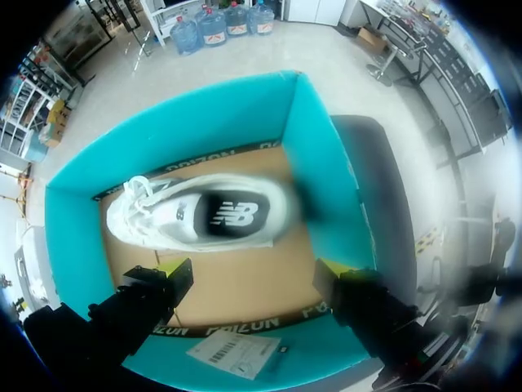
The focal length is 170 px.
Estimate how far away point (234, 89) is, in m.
0.132
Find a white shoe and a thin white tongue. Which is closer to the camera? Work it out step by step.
White shoe: pixel (213, 212), depth ≈ 21.4 cm
Thin white tongue: pixel (173, 216), depth ≈ 16.3 cm
Compare the depths: 16.3 < 21.4
Answer: thin white tongue
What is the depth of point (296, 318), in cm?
20.9
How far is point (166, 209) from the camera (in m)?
0.168
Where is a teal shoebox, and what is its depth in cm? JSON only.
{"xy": [200, 122], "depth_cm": 16.8}
